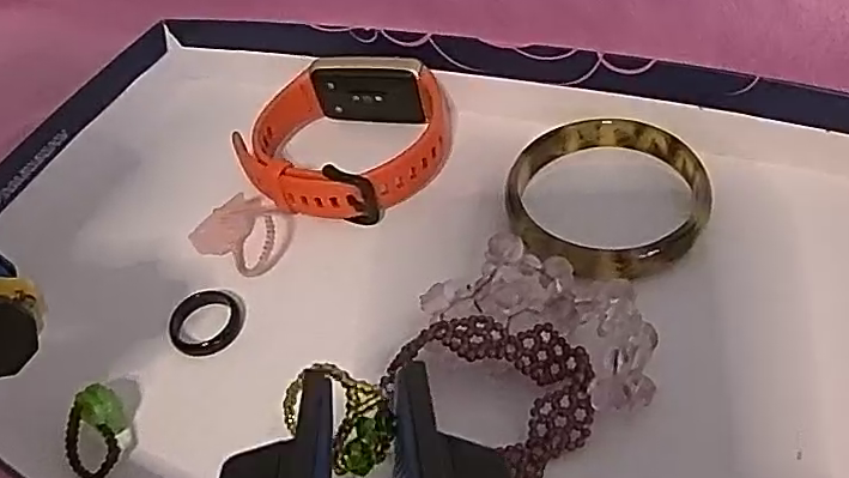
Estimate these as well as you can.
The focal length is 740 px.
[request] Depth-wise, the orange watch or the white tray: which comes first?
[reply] The white tray is nearer.
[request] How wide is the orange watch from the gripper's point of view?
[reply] I'd put it at 6.8 centimetres.
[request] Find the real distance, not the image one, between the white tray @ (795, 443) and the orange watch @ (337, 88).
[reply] Looks like 18.7 centimetres.
